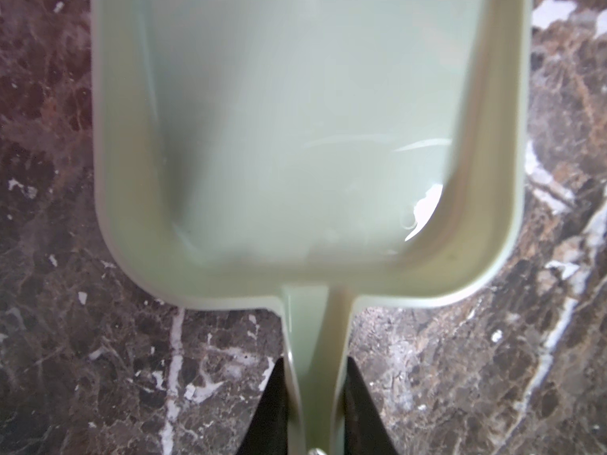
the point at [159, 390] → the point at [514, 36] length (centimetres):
20.7
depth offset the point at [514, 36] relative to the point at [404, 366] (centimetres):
-4.3
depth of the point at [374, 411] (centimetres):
7.0
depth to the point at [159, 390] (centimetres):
14.3
